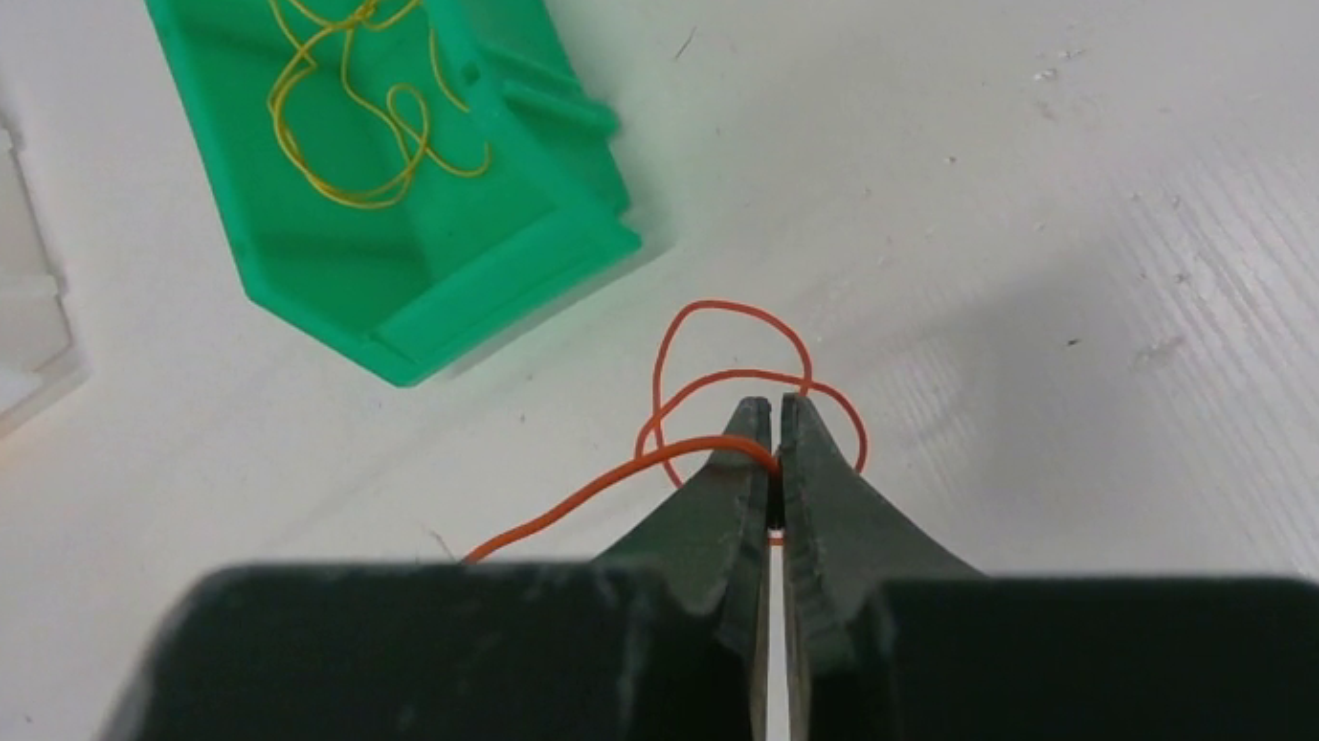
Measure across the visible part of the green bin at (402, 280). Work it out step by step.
Physical size: about 13.2 cm
Edges: (206, 169), (550, 17)
Size in the image = sqrt((550 - 206)^2 + (169 - 17)^2) = 376 px
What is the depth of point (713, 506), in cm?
9.1
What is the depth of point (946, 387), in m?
0.274
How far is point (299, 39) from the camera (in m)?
0.341
